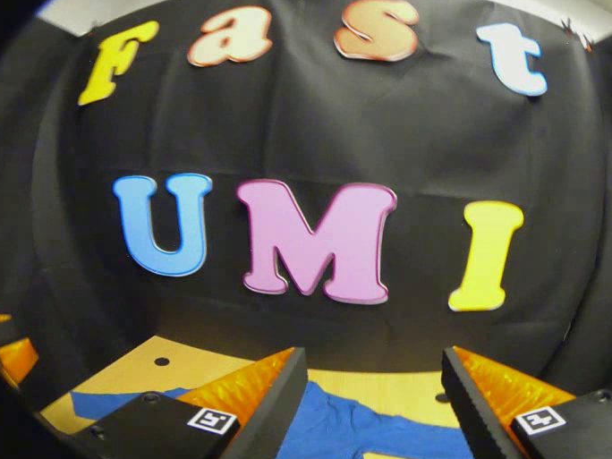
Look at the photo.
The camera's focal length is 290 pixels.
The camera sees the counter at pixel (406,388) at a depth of 60 cm.
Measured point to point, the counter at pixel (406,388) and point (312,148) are 72 cm apart.
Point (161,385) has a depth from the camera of 58 cm.
